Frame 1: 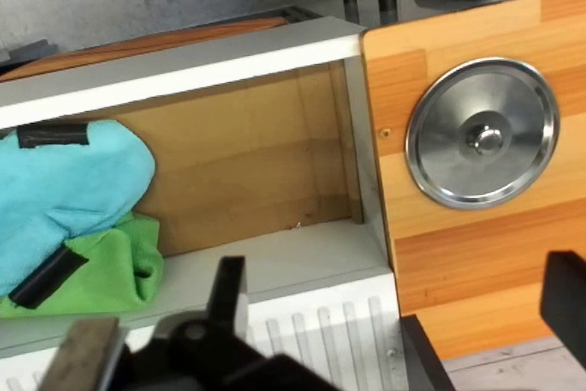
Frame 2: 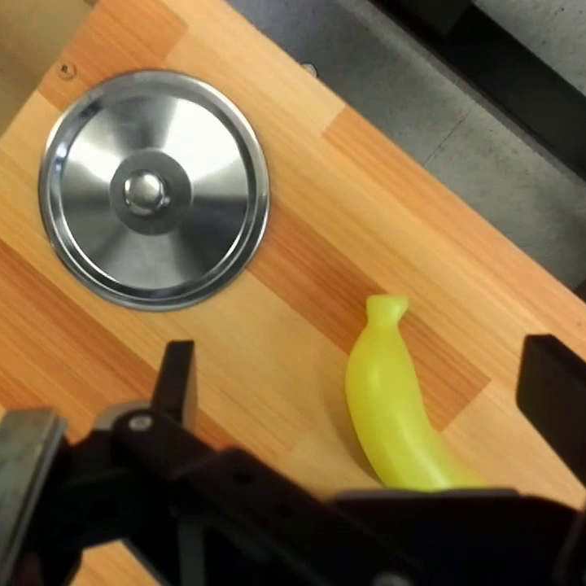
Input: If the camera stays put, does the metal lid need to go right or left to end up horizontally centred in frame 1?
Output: left
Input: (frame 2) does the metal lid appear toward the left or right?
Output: left
